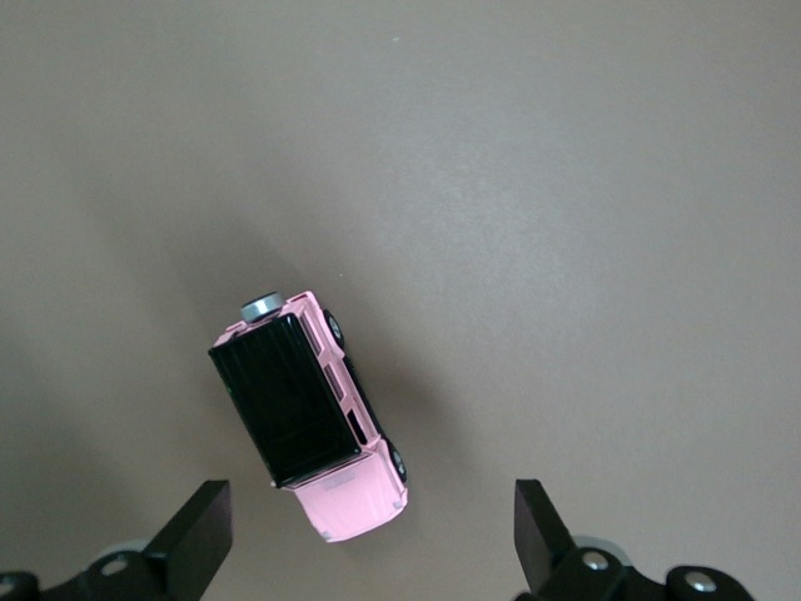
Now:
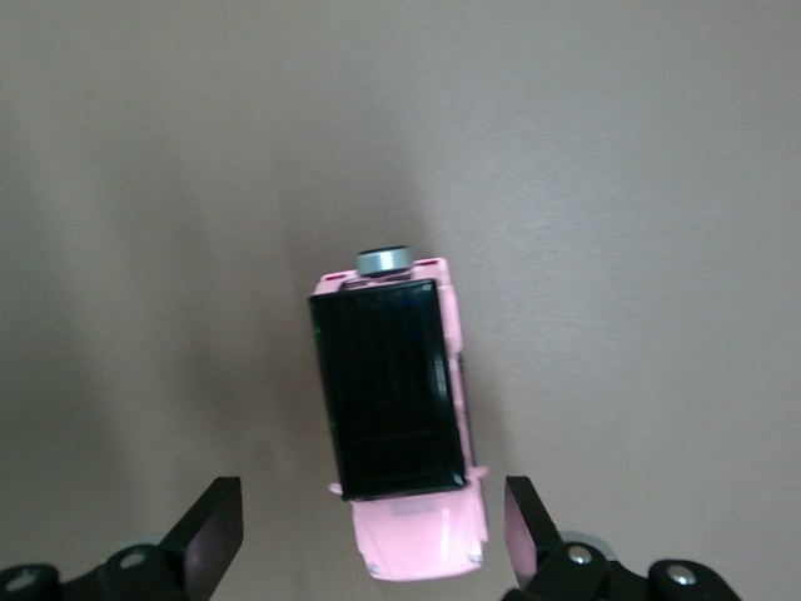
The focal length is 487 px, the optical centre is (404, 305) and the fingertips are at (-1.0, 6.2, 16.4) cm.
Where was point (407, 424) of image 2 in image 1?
[305, 421]
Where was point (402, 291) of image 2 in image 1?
[272, 327]
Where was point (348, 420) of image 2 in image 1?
[262, 430]
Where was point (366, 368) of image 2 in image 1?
[264, 390]
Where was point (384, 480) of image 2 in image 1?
[301, 464]
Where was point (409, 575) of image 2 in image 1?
[354, 532]
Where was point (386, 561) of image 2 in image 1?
[333, 527]
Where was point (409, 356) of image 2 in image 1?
[291, 372]
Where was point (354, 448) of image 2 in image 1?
[273, 448]
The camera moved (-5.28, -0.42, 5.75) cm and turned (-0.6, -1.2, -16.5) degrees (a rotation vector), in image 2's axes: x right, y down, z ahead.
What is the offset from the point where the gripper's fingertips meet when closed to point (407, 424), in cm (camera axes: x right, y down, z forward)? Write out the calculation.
Same point in image 1: (305, 421)
Lens distortion: small
Corrected for the turn = (305, 421) rotated by (0.6, 1.2, 16.5) degrees = (288, 384)
Shift in x = 288 − 407 = -119 px
Pixels from centre = 288 − 404 = -116 px
Depth = (focal length × move right − pixels from centre × move ahead) / shift = (487 × (-5.28) − (-116) × 5.75) / (-119) = (-2571.36 − (-667)) / (-119) = -1904.36 / (-119) = 16.0 cm
Right of the camera = (x − centre x) × depth / focal length = (407 − 404) × 16.0 / 487 = 0.1 cm
Down from the camera = (y − centre y) × depth / focal length = (424 − 305) × 16.0 / 487 = 3.9 cm
From the fingertips = (right, down, depth) − fingertips = (0.1, 3.9, 16.0) − (-1.0, 6.2, 16.4) = (1.1, -2.3, -0.4) cm
If I closed now, would that point be between the fingertips? no
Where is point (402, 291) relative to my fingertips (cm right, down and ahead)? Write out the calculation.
Same point in image 1: (272, 327)
Lens distortion: small
Corrected for the turn = (272, 327) rotated by (0.6, 1.2, 16.5) degrees = (283, 285)
Shift in x = 283 − 402 = -119 px
Pixels from centre = 283 − 404 = -121 px
Depth = (focal length × move right − pixels from centre × move ahead) / shift = (487 × (-5.28) − (-121) × 5.75) / (-119) = (-2571.36 − (-695.75)) / (-119) = -1875.61 / (-119) = 15.8 cm
Right of the camera = (x − centre x) × depth / focal length = (402 − 404) × 15.8 / 487 = -0.1 cm
Down from the camera = (y − centre y) × depth / focal length = (291 − 305) × 15.8 / 487 = -0.5 cm
From the fingertips = (right, down, depth) − fingertips = (-0.1, -0.5, 15.8) − (-1.0, 6.2, 16.4) = (0.9, -6.7, -0.6) cm
If I closed now, would that point be between the fingertips? no
